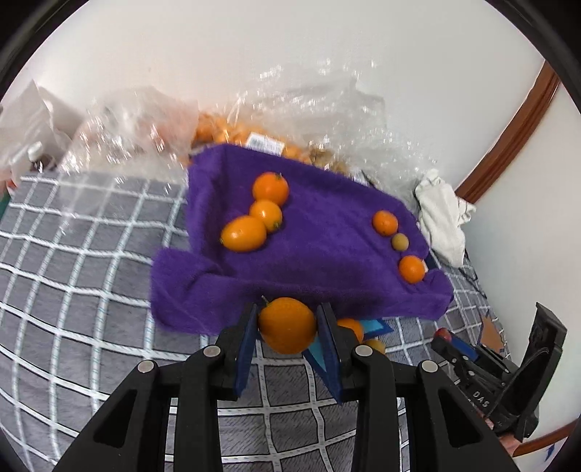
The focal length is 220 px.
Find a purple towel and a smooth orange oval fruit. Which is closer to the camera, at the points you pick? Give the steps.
Purple towel: pixel (327, 253), depth ≈ 25.3 cm
Smooth orange oval fruit: pixel (245, 233), depth ≈ 19.2 cm
Depths: 19.2 < 25.3
Closer to the camera: smooth orange oval fruit
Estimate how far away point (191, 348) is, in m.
0.141
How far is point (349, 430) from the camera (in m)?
0.137
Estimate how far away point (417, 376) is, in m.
0.063
